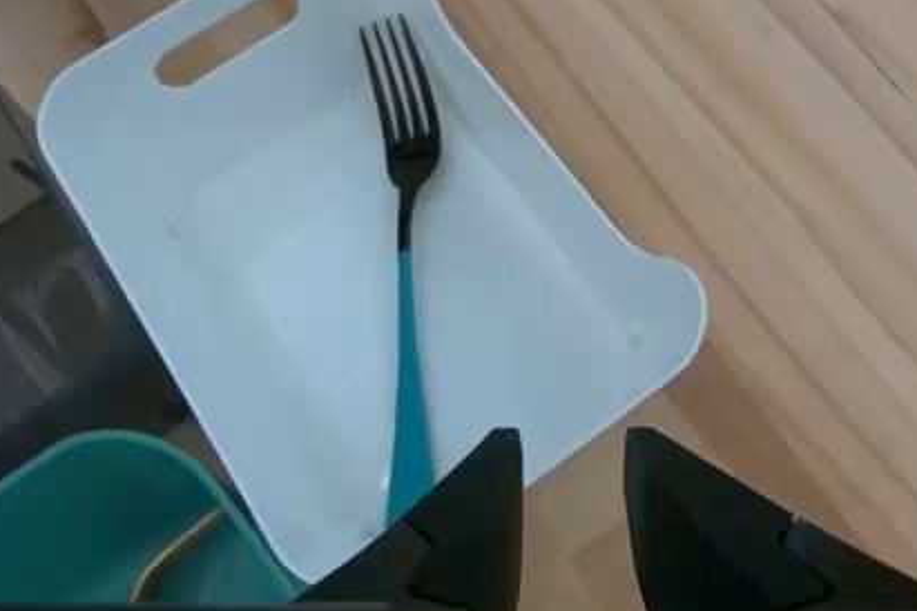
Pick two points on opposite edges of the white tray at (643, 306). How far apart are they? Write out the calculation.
Actual size ≈ 15.1 cm
Edge pixels: (164, 356), (537, 133)
Size in the image = √((537 - 164)² + (356 - 133)²) = 435 px
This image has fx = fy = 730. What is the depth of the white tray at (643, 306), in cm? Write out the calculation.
Depth = focal length · actual size / size in the image = 730 · 15.1 / 435 = 25.3 cm
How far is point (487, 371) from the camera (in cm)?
28.5
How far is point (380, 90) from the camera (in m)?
0.303
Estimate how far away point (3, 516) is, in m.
0.214
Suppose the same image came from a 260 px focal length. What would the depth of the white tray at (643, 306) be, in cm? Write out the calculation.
Depth = focal length · actual size / size in the image = 260 · 15.1 / 435 = 9.0 cm
